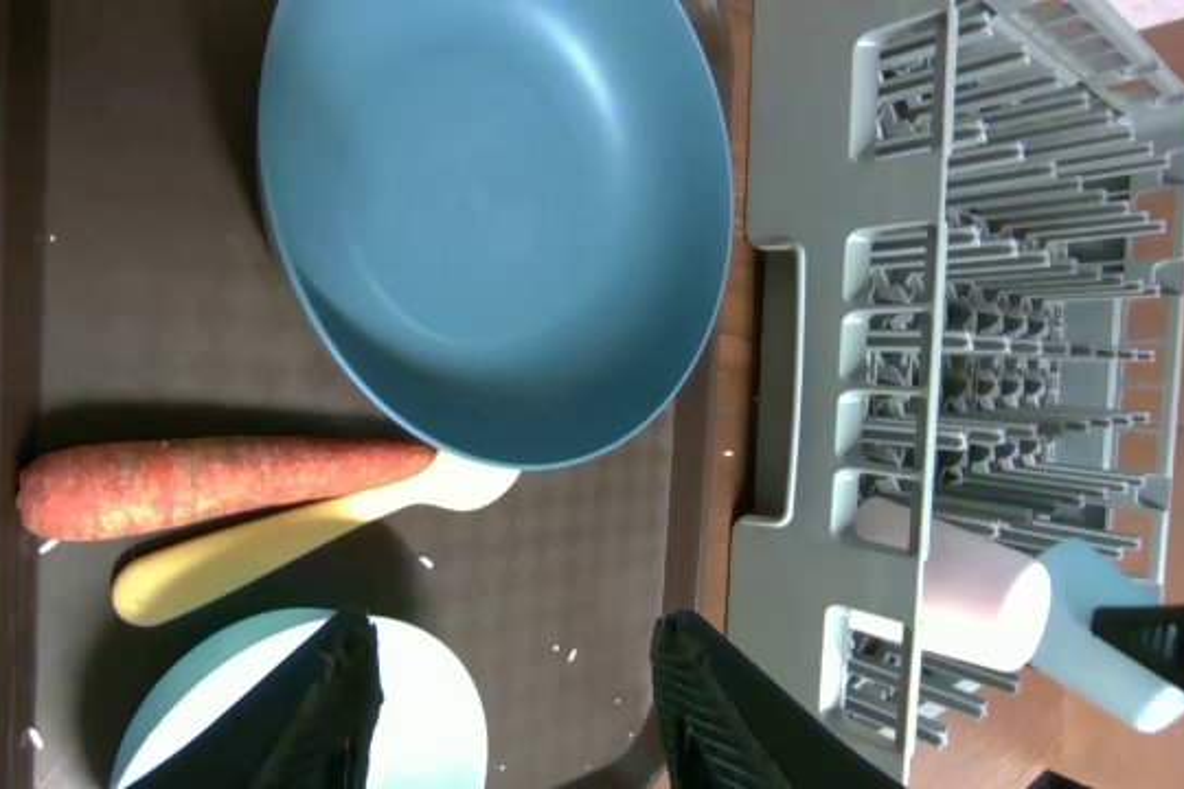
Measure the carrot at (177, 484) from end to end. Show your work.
Real span ≈ 12.6 cm
Edges: (17, 500), (430, 459)
Apparent span = sqrt((430 - 17)^2 + (500 - 459)^2) = 415 px
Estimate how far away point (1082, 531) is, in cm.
59.1
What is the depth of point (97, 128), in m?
0.206
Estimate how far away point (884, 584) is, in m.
0.339
